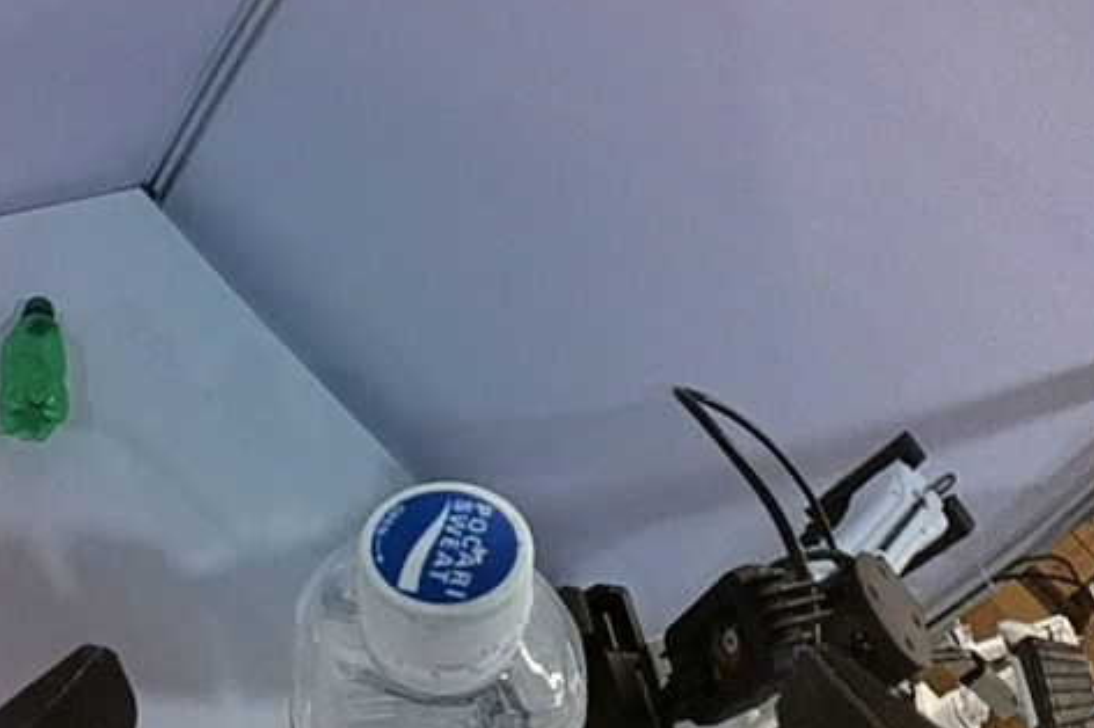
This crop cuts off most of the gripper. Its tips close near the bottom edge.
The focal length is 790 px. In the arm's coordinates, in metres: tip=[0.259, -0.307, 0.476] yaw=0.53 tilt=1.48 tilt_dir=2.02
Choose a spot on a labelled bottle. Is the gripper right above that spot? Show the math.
Labelled bottle: at (441, 680)
Where the gripper would land: below the image
Offset right in the image ≈ 0.022 m
Offset up in the image ≈ 0.026 m
Image right, in the arm's axes = (cos(yaw), sin(yaw)) = (cos(0.53), sin(0.53)) = (0.863, 0.506)
Image up, in the arm's axes = (-sin(yaw), cos(yaw)) = (-0.506, 0.863)
Move = offset right × image right + offset up × image up = 0.022 × (0.863, 0.506) + 0.026 × (-0.506, 0.863) = (0.006, 0.034) m
Goal = tip + move = (0.259, -0.307) + (0.006, 0.034) = (0.265, -0.273) m
Length of the move = √(0.006² + 0.034²) = 0.035 m
Lined up (within 0.02 m)? 0.035 ≥ 0.02, so no
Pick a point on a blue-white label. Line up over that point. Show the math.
Blue-white label: at (446, 546)
Where the gripper would land: below the image
Offset right in the image ≈ 0.005 m
Offset up in the image ≈ 0.036 m
Image right, in the arm's axes = (cos(yaw), sin(yaw)) = (cos(0.53), sin(0.53)) = (0.863, 0.506)
Image up, in the arm's axes = (-sin(yaw), cos(yaw)) = (-0.506, 0.863)
Move = offset right × image right + offset up × image up = 0.005 × (0.863, 0.506) + 0.036 × (-0.506, 0.863) = (-0.014, 0.034) m
Goal = tip + move = (0.259, -0.307) + (-0.014, 0.034) = (0.245, -0.273) m
Length of the move = √((-0.014)² + 0.034²) = 0.037 m
Already lined up (within 0.02 m)? 0.037 ≥ 0.02, so no
